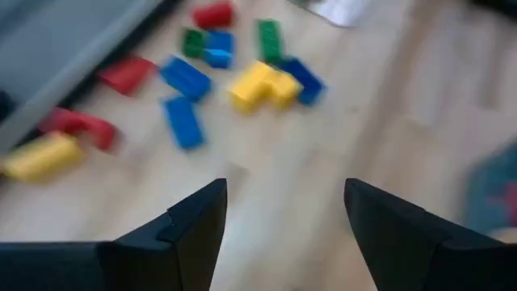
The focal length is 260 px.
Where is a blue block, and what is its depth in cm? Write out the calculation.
Pixel: (191, 82)
Opposite edges: (166, 65), (206, 93)
Span in the image = √((206 - 166)² + (93 - 65)²) = 49 px
Physical span ≈ 6.3 cm
Depth = focal length × physical span / span in the image = 260 × 6.3 / 49 = 33.4 cm
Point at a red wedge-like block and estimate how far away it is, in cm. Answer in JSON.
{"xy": [126, 73], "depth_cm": 32.2}
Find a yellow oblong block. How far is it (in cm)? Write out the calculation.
Pixel: (42, 158)
Opposite edges: (32, 141), (50, 176)
Span in the image = √((50 - 32)² + (176 - 141)²) = 39 px
Physical span ≈ 4.0 cm
Depth = focal length × physical span / span in the image = 260 × 4.0 / 39 = 26.7 cm
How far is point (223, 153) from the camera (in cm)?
31.7
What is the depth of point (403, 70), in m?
0.40
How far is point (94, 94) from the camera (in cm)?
32.6
